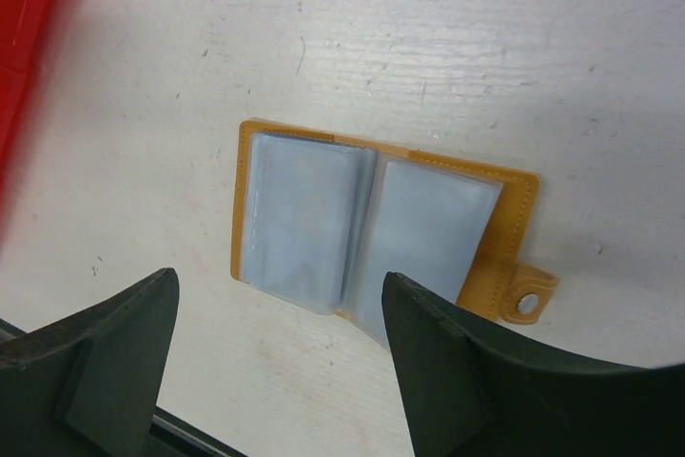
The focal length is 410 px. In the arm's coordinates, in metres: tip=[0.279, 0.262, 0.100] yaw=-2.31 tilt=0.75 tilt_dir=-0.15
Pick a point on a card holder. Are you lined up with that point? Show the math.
Card holder: pixel (504, 290)
Going straight down, the gripper lands at: (353, 224)
Gap right in the image ≈ 0.076 m
Gap up in the image ≈ -0.024 m
Image right, in the arm's axes = (cos(yaw), sin(yaw)) = (cos(-2.31), sin(-2.31)) = (-0.674, -0.739)
Image up, in the arm's axes = (-sin(yaw), cos(yaw)) = (0.739, -0.674)
Move = gap right · image right + gap up · image up = 0.076 · (-0.674, -0.739) + (-0.024) · (0.739, -0.674) = (-0.069, -0.040) m
Target = tip + move = (0.279, 0.262) + (-0.069, -0.040) = (0.210, 0.222) m
Length of the move = √((-0.069)² + (-0.040)²) = 0.080 m
Lined up (within 0.02 m)? 0.080 ≥ 0.02, so no
